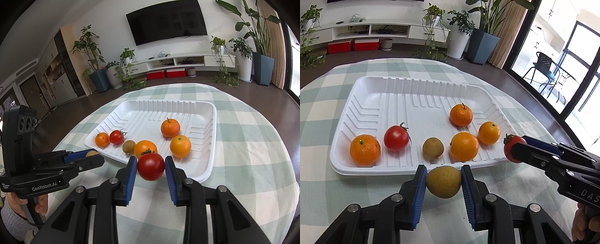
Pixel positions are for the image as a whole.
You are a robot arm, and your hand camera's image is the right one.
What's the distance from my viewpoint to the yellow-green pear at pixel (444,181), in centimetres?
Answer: 10.3cm.
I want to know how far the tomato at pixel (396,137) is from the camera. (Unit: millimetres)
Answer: 176mm.
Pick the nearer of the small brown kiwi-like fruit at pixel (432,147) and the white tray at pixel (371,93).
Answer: The small brown kiwi-like fruit.
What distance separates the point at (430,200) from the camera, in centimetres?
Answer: 15.8cm.
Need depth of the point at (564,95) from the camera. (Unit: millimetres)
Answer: 2198mm.
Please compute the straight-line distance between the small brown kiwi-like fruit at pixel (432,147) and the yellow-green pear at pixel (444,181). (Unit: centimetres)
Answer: 8.7cm.
